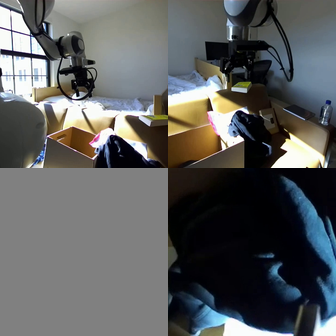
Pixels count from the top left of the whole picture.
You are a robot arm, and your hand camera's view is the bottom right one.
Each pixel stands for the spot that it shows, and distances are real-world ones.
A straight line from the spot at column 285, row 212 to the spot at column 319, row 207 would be 5.3 centimeters long.
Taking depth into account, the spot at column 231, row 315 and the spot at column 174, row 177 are 33.8 centimeters apart.
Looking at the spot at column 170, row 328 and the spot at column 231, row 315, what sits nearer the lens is the spot at column 231, row 315.
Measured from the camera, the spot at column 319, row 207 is 53.3 centimeters away.
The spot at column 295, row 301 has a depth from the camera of 52.3 centimeters.
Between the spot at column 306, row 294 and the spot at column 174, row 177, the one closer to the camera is the spot at column 306, row 294.
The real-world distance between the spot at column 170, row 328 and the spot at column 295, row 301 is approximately 32.9 centimeters.
